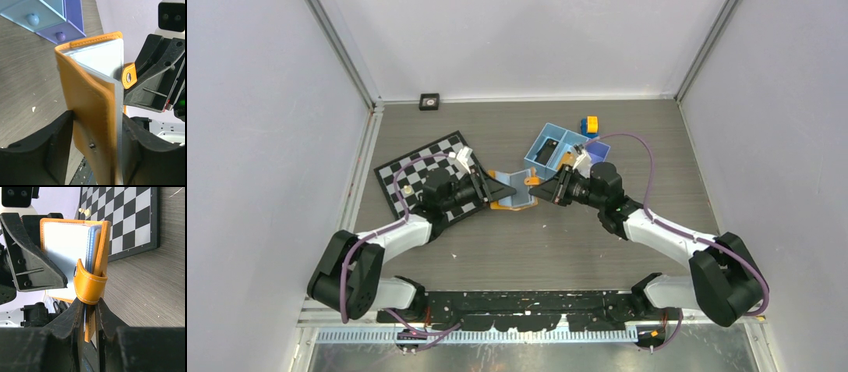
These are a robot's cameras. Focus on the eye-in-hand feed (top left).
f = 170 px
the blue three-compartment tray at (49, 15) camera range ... 27.0 cm
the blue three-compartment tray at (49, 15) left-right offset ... 7.4 cm left
